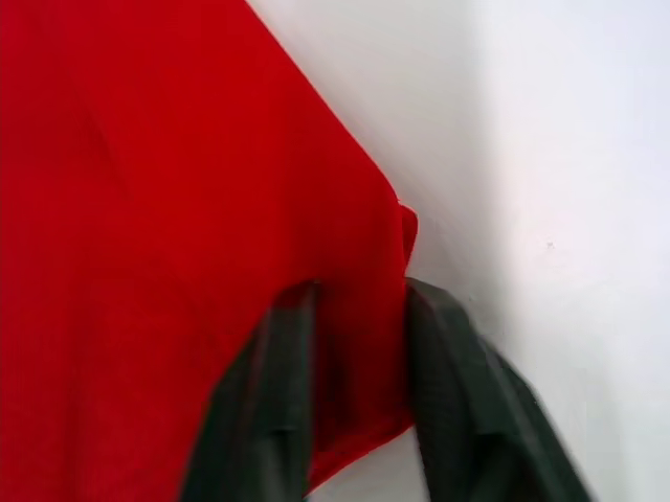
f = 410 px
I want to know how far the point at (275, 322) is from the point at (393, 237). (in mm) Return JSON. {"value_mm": 30}
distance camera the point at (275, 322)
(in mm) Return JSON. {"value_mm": 72}
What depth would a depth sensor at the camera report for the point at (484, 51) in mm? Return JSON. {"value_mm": 109}
